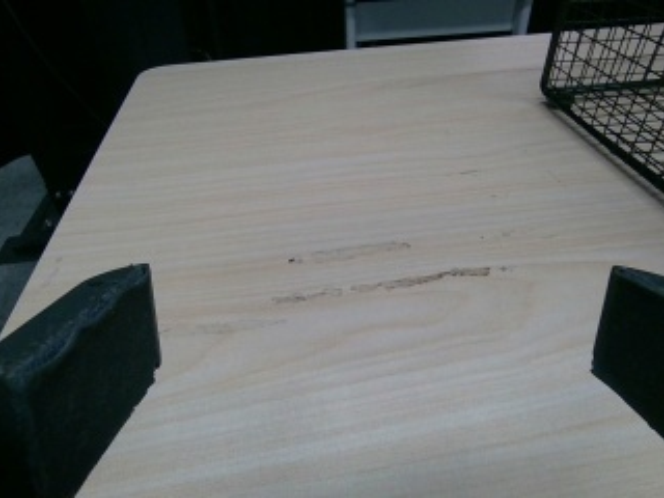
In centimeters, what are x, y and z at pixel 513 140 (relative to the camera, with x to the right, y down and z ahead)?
(12.3, -7.4, 30.3)

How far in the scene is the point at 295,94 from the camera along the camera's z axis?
39.3 cm

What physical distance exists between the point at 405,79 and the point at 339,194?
192 mm

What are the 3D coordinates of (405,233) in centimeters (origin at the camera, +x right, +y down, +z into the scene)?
(3.8, -0.8, 23.2)

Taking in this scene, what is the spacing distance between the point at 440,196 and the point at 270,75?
25.4 centimetres

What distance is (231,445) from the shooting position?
14.9 cm

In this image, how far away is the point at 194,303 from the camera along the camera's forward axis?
20.1cm

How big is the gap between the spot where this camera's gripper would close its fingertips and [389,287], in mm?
90

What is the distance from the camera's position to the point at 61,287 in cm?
21.8

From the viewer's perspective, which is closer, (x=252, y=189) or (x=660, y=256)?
(x=660, y=256)

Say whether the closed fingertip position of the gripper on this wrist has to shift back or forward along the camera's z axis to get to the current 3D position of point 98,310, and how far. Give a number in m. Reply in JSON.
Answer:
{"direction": "back", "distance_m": 0.044}

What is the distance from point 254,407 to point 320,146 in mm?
202

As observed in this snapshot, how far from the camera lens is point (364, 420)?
152mm

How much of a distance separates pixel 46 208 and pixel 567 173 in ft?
5.647

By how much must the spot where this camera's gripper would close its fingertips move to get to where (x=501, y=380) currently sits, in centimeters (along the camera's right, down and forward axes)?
(5.0, 4.0, 4.7)

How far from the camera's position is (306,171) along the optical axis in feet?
0.946

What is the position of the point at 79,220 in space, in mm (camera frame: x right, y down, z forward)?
(-146, -16, 262)

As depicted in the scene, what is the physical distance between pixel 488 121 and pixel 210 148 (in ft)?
0.666

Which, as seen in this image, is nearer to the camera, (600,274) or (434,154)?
(600,274)

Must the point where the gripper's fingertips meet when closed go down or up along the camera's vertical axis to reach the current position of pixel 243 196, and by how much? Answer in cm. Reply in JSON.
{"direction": "up", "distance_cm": 3.9}

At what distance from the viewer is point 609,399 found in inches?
5.97

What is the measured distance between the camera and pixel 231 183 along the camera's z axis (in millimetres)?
282

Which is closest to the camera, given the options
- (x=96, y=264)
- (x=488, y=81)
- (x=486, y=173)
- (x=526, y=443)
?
(x=526, y=443)

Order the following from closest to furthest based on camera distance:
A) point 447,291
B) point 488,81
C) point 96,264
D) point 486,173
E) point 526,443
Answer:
1. point 526,443
2. point 447,291
3. point 96,264
4. point 486,173
5. point 488,81

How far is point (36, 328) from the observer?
0.205ft

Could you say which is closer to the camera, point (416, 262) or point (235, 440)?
point (235, 440)

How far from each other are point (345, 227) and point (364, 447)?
12.1 cm
